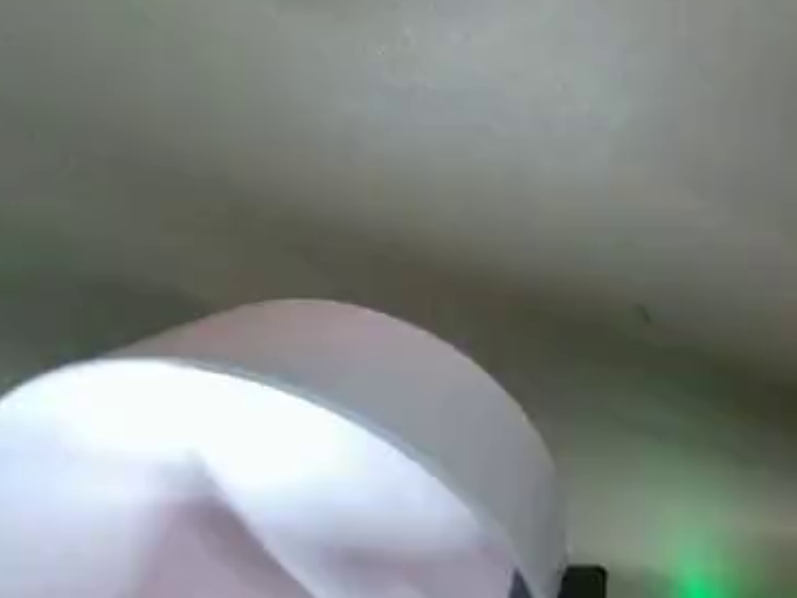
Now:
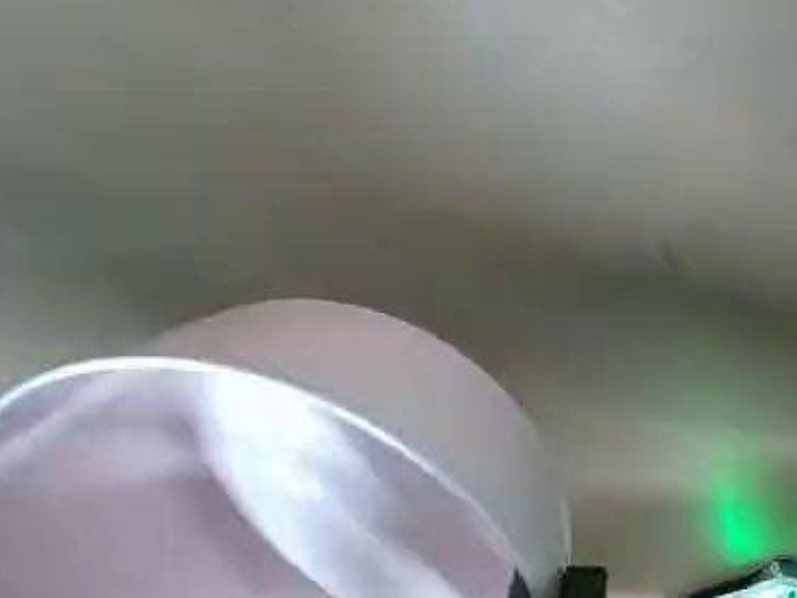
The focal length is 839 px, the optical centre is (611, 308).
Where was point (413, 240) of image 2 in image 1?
[379, 285]
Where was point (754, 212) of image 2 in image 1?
[733, 274]
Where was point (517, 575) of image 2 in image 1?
on the gripper
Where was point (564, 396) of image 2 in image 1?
hidden
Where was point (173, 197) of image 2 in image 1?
[129, 226]
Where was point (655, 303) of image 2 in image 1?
[628, 364]
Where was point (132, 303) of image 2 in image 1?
[78, 337]
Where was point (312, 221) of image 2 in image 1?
[274, 259]
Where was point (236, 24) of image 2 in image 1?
[207, 49]
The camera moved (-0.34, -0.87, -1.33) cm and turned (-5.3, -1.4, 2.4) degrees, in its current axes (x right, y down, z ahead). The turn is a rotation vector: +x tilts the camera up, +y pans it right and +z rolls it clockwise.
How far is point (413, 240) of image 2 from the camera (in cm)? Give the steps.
Match in image 1: (379, 285)
Lens distortion: small
Without the rotation = (379, 285) rotated by (5.3, 1.4, -2.4) degrees = (397, 217)
Shift in y = 217 − 240 = -23 px
Pixels from centre = 217 − 308 = -91 px
Depth = (focal length × move down − pixels from centre × move ahead) ÷ shift = (839 × (-0.87) − (-91) × (-1.33)) ÷ (-23) = (-729.93 − 121.03) ÷ (-23) = -850.96 ÷ (-23) = 37.0 cm
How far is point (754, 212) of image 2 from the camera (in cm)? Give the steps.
Match in image 1: (733, 274)
Lens distortion: small
Without the rotation = (733, 274) rotated by (5.3, 1.4, -2.4) degrees = (752, 190)
Shift in y = 190 − 212 = -22 px
Pixels from centre = 190 − 308 = -118 px
Depth = (focal length × move down − pixels from centre × move ahead) ÷ shift = (839 × (-0.87) − (-118) × (-1.33)) ÷ (-22) = (-729.93 − 156.94) ÷ (-22) = -886.87 ÷ (-22) = 40.3 cm
